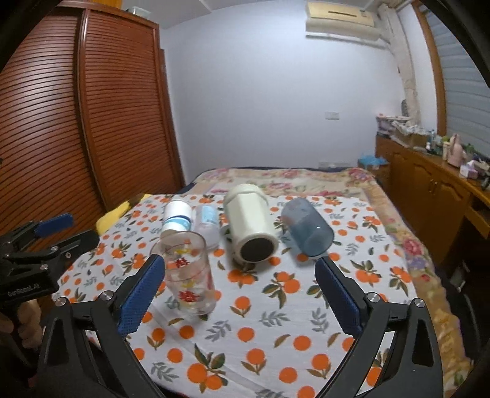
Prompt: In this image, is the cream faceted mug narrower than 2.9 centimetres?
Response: No.

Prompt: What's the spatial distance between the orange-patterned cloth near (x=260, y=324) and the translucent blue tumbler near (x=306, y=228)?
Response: 16.1 centimetres.

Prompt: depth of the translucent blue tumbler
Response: 28.4 centimetres.

